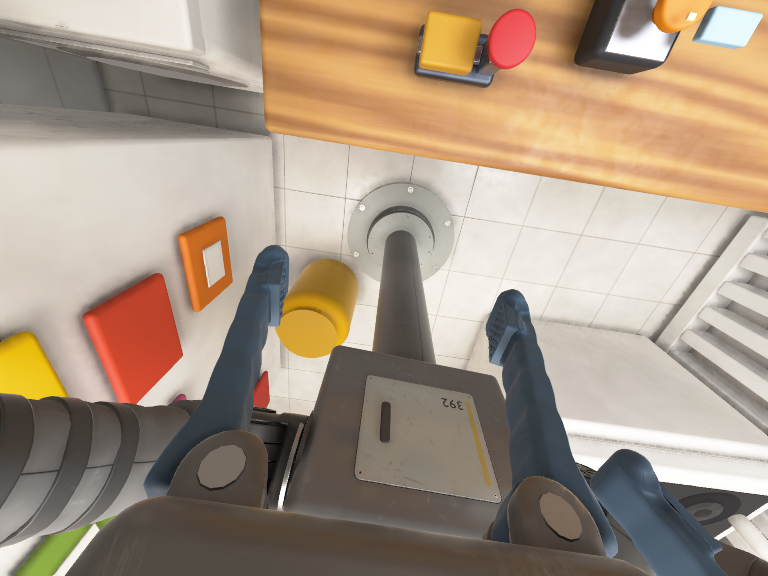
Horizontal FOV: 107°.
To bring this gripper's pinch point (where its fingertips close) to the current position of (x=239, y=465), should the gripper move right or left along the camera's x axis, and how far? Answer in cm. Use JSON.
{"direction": "left", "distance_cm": 3.6}

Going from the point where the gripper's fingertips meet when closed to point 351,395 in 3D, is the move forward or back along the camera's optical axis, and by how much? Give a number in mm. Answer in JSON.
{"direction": "forward", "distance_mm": 247}

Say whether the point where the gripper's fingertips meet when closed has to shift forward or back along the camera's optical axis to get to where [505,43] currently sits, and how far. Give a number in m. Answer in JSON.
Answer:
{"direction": "forward", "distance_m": 0.145}

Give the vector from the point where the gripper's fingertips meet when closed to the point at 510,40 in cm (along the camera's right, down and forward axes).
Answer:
(13.7, -27.9, 14.3)

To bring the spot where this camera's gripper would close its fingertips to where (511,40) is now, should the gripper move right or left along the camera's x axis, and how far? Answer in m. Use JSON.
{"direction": "right", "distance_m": 0.138}

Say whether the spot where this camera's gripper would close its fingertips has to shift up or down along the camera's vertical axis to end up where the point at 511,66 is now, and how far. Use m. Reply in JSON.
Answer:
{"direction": "up", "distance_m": 0.259}

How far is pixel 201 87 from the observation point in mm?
1216

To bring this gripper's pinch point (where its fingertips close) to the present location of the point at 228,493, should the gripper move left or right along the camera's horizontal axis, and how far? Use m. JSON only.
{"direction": "left", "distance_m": 0.036}

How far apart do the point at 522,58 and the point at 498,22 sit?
0.046 meters

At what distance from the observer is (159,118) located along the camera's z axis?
1278 millimetres

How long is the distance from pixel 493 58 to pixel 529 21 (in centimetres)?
4.5

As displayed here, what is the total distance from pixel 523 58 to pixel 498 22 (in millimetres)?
47

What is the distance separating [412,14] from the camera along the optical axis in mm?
411

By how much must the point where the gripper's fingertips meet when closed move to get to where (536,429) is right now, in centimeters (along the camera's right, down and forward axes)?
(4.3, 4.4, -8.7)

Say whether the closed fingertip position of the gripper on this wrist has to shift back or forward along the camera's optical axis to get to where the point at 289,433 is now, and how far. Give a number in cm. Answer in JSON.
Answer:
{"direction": "forward", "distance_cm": 19.9}

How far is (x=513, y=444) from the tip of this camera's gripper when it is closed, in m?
0.102

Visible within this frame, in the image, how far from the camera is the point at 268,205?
135.7 centimetres

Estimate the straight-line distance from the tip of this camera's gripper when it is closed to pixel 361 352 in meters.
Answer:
0.355

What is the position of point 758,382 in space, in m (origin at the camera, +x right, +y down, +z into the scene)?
(1.583, 0.399, 1.205)

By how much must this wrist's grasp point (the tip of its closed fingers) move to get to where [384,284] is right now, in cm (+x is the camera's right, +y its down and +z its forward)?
(-0.3, -1.2, 72.4)
